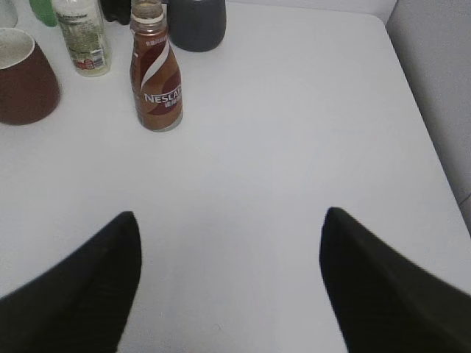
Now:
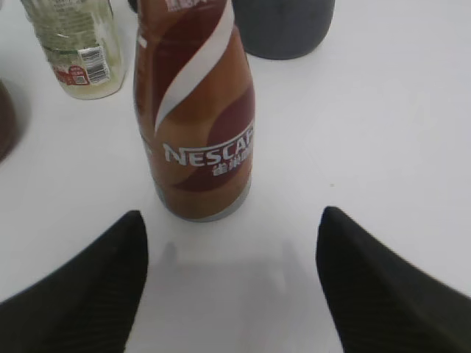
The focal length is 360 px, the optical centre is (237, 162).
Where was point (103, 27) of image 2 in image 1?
[102, 39]
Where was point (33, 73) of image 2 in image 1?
[55, 62]
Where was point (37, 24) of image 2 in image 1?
[69, 38]
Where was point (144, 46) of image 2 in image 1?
[136, 56]
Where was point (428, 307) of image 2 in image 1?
on the gripper
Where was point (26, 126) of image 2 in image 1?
[61, 92]
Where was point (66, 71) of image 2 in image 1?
[82, 62]
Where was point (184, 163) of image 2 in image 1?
[153, 101]
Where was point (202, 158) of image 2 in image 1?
[160, 99]
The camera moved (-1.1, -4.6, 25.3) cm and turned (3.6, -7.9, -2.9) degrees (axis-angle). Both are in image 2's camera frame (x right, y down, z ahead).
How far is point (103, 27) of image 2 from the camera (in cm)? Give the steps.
In image 1: (102, 39)
Lens distortion: small
With the camera's turn undone = (102, 39) rotated by (-3.6, 7.9, 2.9) degrees = (164, 63)
Parallax in x = 164 − 103 = 61 px
Pixels from centre = 164 − 237 = -73 px
Depth = (focal length × move right − pixels from centre × move ahead) ÷ parallax = (360 × (-1.1) − (-73) × 25.3) ÷ 61 = (-396 − (-1846.9)) ÷ 61 = 1450.9 ÷ 61 = 23.8 cm
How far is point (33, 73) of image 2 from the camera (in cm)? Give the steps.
In image 1: (55, 62)
Lens distortion: small
With the camera's turn undone = (55, 62) rotated by (-3.6, 7.9, 2.9) degrees = (120, 84)
Parallax in x = 120 − 33 = 87 px
Pixels from centre = 120 − 237 = -117 px
Depth = (focal length × move right − pixels from centre × move ahead) ÷ parallax = (360 × (-1.1) − (-117) × 25.3) ÷ 87 = (-396 − (-2960.1)) ÷ 87 = 2564.1 ÷ 87 = 29.5 cm
